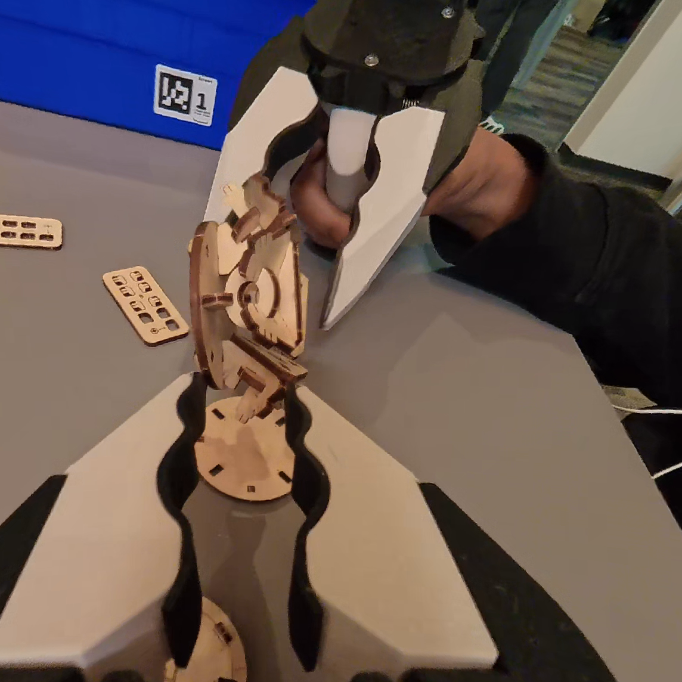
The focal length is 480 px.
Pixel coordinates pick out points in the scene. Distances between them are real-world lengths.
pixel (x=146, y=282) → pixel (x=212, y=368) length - 13.8cm
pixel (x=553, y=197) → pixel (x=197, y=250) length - 26.2cm
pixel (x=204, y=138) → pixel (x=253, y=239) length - 27.5cm
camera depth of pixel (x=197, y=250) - 13.5cm
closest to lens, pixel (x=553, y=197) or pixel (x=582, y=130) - Pixel (x=553, y=197)
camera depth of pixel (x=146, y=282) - 25.0cm
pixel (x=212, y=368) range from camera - 13.5cm
